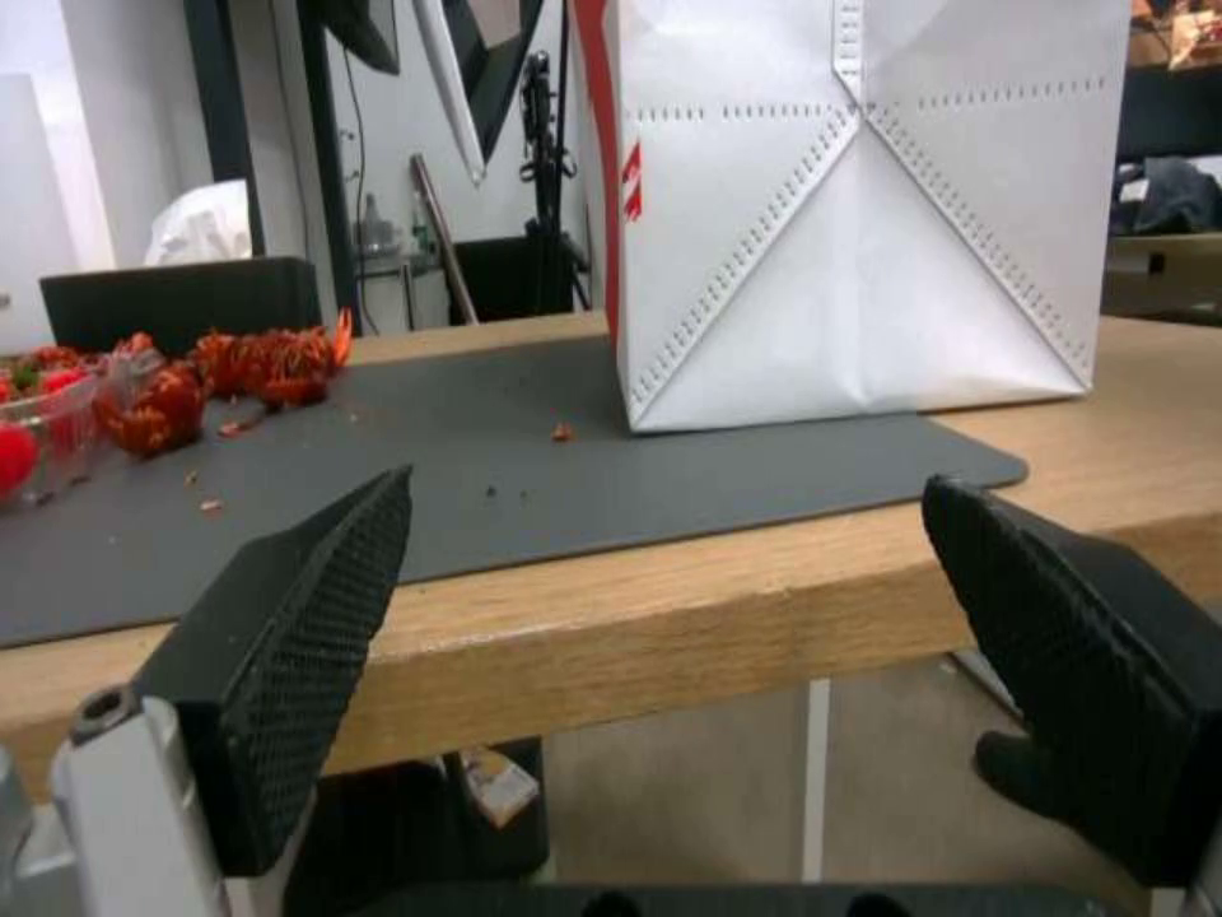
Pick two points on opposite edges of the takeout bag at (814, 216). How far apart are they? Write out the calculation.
True size ≈ 19.8 cm
Edges: (616, 216), (1108, 216)
Size in the image = 1108 - 616 = 492 px
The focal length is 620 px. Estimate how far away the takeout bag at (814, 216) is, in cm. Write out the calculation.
Distance from the camera = focal length × true size / size in the image = 620 × 19.8 / 492 = 25.0 cm
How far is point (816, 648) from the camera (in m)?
0.156
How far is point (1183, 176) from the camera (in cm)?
98.6
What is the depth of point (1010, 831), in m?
1.158
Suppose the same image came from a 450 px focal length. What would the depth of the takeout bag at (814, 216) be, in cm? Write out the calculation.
Distance from the camera = focal length × true size / size in the image = 450 × 19.8 / 492 = 18.1 cm
